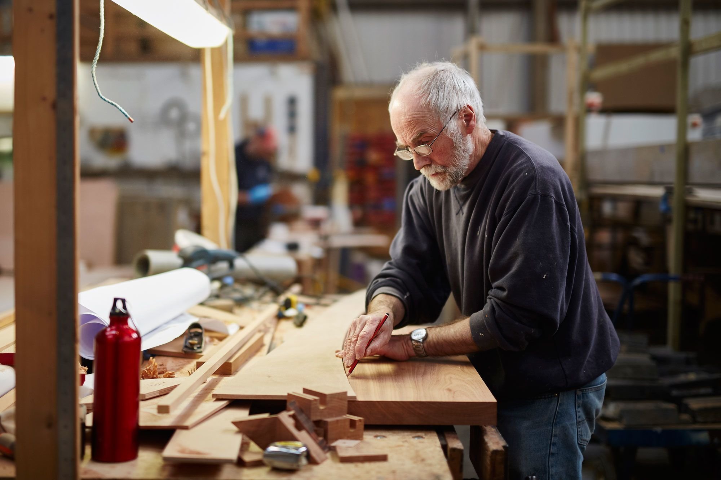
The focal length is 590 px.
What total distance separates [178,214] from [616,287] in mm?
4283

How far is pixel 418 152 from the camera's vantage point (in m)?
1.85

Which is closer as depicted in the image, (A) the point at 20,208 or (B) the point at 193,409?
(A) the point at 20,208

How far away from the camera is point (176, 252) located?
277cm

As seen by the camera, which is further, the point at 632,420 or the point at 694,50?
the point at 694,50

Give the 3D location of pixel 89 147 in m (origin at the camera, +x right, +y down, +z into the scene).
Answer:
(-3.39, -1.17, 7.45)

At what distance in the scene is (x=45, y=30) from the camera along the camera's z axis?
1.17 m

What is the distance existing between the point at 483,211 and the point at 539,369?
493 millimetres

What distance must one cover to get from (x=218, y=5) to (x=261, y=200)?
4212 millimetres

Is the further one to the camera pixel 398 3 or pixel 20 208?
pixel 398 3

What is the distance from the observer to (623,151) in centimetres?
467

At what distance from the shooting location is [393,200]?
1027cm

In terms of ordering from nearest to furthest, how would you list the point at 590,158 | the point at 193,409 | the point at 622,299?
the point at 193,409, the point at 622,299, the point at 590,158

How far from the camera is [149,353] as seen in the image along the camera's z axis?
1.92 m

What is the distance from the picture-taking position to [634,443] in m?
2.95

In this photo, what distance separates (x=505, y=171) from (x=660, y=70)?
18.4ft

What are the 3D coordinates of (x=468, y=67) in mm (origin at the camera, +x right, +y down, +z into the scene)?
(1723, -2760, 9516)

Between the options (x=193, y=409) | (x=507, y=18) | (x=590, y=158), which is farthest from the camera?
(x=507, y=18)

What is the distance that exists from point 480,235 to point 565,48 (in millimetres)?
4956

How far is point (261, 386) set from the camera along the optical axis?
1.51m

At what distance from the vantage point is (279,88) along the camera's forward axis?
7.59m

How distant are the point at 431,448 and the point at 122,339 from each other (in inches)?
28.1

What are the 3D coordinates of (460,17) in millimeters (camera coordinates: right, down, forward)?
(1814, -4047, 10812)
